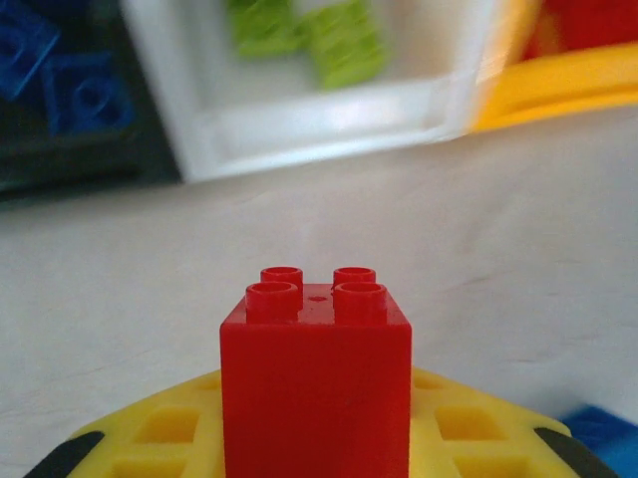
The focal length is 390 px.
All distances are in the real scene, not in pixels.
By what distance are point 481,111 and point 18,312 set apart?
22.1cm

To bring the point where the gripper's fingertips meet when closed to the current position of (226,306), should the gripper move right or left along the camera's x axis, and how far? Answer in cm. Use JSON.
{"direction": "left", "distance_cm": 4.2}

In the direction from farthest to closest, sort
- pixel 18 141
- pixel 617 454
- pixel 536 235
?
1. pixel 536 235
2. pixel 617 454
3. pixel 18 141

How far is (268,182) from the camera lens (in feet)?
0.62

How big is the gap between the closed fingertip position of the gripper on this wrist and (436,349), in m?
0.12

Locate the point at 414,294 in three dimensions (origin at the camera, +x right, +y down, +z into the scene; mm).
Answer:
(50, 27, 195)

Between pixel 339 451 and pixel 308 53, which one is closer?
pixel 339 451

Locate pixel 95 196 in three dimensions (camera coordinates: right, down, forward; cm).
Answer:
(-10.2, -2.0, 18.1)

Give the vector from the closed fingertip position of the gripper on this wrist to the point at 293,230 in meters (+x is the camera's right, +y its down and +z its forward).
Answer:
(-0.010, -0.040, 0.098)

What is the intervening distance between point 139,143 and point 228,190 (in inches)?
2.06

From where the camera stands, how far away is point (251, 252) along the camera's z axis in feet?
0.62

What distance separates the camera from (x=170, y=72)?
146 mm

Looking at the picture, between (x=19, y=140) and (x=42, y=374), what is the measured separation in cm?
10.6

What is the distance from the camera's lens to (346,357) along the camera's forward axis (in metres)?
0.06

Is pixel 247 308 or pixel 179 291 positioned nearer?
pixel 247 308

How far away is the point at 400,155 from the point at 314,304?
5.59 inches

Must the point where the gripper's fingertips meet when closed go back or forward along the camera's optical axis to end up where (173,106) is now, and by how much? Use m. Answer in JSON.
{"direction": "forward", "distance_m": 0.045}

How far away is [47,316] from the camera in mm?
177

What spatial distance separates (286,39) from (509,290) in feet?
0.55

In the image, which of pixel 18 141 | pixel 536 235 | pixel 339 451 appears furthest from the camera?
pixel 536 235

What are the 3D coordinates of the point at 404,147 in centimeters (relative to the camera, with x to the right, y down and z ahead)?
(4.6, -4.7, 19.8)

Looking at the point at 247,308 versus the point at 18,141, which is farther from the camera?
the point at 18,141

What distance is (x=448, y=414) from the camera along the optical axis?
2.72 inches

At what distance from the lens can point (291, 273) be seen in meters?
0.08

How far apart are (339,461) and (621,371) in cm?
21.8

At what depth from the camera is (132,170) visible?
0.489ft

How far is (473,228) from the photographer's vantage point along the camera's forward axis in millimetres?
200
